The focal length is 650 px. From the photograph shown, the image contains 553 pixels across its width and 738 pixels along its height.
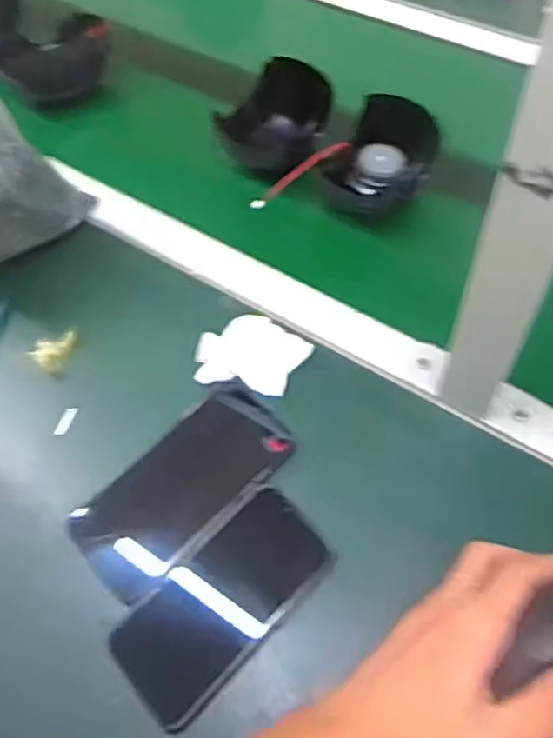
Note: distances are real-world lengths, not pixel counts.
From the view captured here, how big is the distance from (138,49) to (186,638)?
1.996 ft

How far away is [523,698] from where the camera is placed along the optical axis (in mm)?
337

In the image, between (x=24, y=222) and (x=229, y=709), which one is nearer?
(x=229, y=709)

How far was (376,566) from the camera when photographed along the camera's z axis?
526 millimetres

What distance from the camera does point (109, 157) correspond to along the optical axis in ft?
2.538

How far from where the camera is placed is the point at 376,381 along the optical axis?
0.534 meters

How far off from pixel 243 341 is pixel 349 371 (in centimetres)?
9.0

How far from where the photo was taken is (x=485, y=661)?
351 millimetres

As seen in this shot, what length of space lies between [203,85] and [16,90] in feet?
0.684

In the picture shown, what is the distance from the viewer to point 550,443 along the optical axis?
50.3cm

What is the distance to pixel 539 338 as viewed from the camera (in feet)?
2.613

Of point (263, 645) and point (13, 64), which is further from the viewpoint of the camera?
point (13, 64)

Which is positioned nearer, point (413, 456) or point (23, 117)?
point (413, 456)

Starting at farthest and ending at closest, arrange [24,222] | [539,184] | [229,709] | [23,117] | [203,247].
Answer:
1. [23,117]
2. [203,247]
3. [24,222]
4. [229,709]
5. [539,184]

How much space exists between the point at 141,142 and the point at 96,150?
0.055 meters

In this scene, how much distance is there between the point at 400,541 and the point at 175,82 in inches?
21.92

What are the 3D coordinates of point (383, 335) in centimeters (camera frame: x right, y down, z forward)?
(9.3, -3.1, 56.0)

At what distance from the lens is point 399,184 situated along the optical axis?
0.601 meters

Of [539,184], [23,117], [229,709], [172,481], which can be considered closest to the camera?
[539,184]

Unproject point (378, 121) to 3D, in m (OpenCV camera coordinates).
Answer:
(0.102, -0.247, 0.618)

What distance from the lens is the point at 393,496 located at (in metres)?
0.536

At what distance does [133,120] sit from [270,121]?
0.191m

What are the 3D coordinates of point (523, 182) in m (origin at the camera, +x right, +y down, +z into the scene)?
(0.120, -0.091, 0.304)
